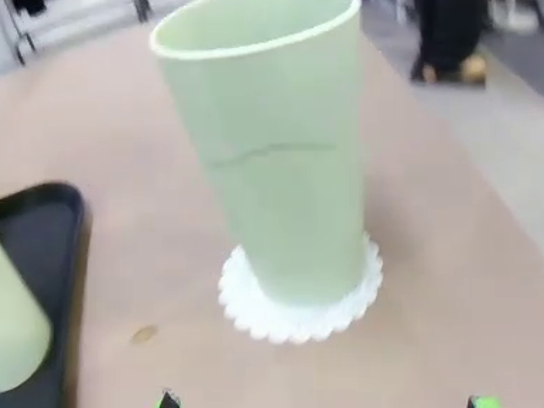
> Please tell me the depth of the scalloped white coaster at x=296, y=311 as seen from the camera. (Unit: centimeters)
About 27cm.
> What's the spatial distance between the surface at x=450, y=89 and the scalloped white coaster at x=296, y=311 in centimeters?
About 196cm.
> How far away from the viewer does the surface at x=450, y=89 sit in centimeters?
About 202cm.
> Tell me the distance from the viewpoint to the surface at x=394, y=267. (Unit: centimeters)
About 29cm.
> Depth of the surface at x=263, y=143 from the viewer in centimeters?
About 19cm.
> Which is at less depth: the surface at x=125, y=373 or the surface at x=410, y=211?
The surface at x=125, y=373.
> distance from camera to the surface at x=421, y=52 in centimeters?
About 213cm.
> How much distance separates the camera from the surface at x=339, y=277 in centimeters?
About 26cm.
